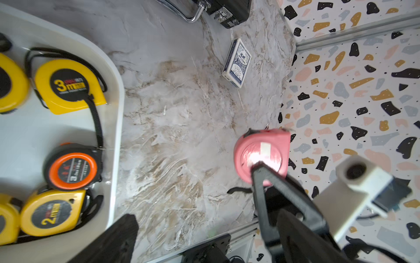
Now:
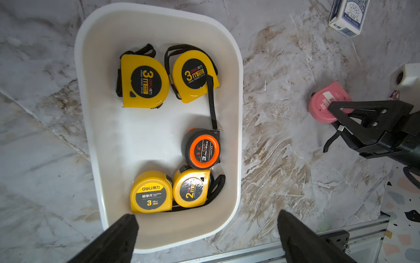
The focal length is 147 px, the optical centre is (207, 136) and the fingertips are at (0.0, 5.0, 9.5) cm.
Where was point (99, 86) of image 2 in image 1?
out of view
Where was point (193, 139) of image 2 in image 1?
[57, 157]
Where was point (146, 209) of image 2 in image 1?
out of view
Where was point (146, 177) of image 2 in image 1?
out of view
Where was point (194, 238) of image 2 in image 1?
out of view
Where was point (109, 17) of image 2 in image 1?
out of view
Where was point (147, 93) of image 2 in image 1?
out of view
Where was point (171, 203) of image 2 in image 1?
[15, 233]
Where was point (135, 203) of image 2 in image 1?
out of view
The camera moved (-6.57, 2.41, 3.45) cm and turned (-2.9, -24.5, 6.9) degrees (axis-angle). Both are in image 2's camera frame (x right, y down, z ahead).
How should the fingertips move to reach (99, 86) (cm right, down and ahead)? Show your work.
Same point in image 1: out of view, so can't triangulate
Estimated depth ≈ 15.1 cm
Right of the camera ≈ -11.1 cm
Down from the camera ≈ -4.8 cm
Offset = (right, down, depth) - fingertips = (-11.1, -4.8, 15.1) - (0.0, 5.0, 9.5) = (-11.1, -9.8, 5.6) cm
Would closing now pinch that exact spot? no
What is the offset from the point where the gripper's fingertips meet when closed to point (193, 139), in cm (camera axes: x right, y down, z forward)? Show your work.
Same point in image 1: (57, 157)
Lens distortion: small
With the camera's turn undone = (57, 157) rotated by (2.9, 24.5, -6.9) degrees = (153, 155)
Parallax in x = 153 - 193 = -40 px
Pixels from centre = 153 - 207 = -54 px
Depth = (focal length · move right - pixels from centre · move ahead) / parallax = (147 · (-6.57) - (-54) · 3.45) / (-40) = (-965.79 - (-186.3)) / (-40) = -779.49 / (-40) = 19.5 cm
Right of the camera = (x - centre x) · depth / focal length = (193 - 207) · 19.5 / 147 = -1.9 cm
Down from the camera = (y - centre y) · depth / focal length = (139 - 136) · 19.5 / 147 = 0.4 cm
Offset = (right, down, depth) - fingertips = (-1.9, 0.4, 19.5) - (0.0, 5.0, 9.5) = (-1.9, -4.6, 10.0) cm
Would closing now pinch that exact spot? no
